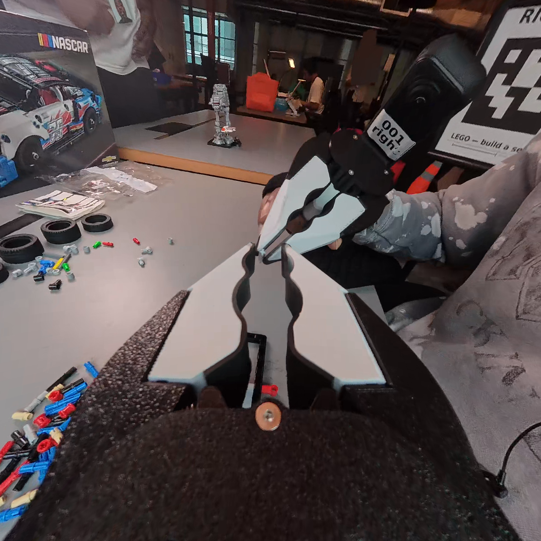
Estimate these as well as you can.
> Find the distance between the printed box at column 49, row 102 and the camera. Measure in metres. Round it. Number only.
0.44
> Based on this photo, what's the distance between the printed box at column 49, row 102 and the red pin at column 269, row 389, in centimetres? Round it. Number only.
65
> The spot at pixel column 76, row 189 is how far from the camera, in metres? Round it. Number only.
0.45
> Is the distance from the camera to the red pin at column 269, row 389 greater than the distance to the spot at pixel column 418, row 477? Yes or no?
Yes
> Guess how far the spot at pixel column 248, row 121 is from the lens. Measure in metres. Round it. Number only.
1.39
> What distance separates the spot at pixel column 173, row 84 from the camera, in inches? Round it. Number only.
127
